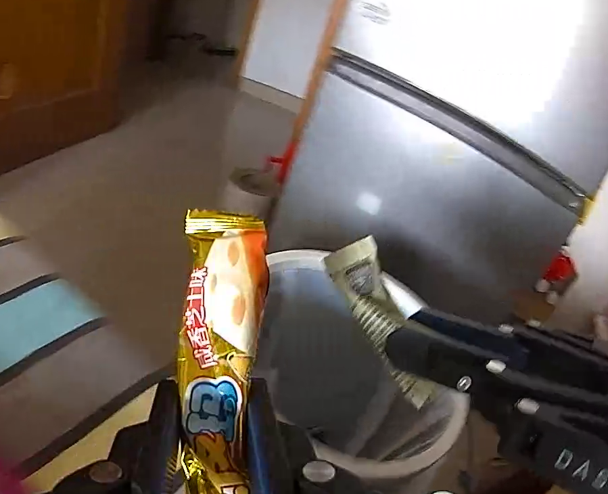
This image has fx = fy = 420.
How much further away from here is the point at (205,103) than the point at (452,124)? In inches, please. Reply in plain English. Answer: The range offset of the point at (205,103) beyond the point at (452,124) is 58.2 in.
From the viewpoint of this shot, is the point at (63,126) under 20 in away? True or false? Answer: false
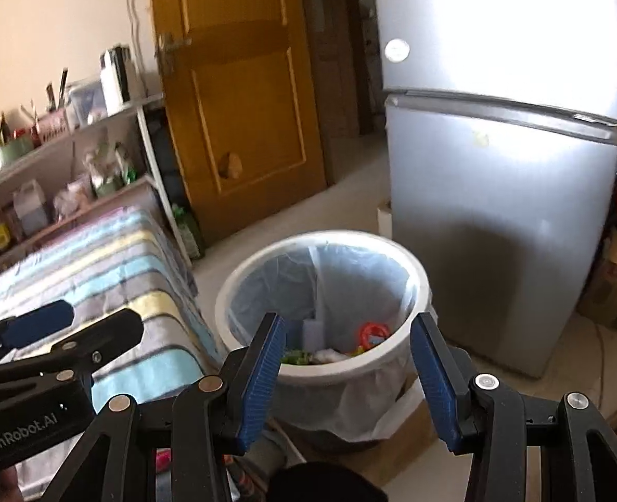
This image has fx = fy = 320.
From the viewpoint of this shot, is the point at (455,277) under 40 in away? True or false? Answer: true
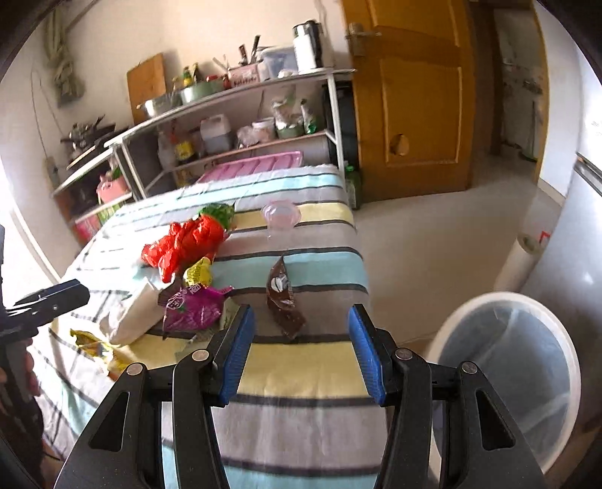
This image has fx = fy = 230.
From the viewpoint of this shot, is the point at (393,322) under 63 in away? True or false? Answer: true
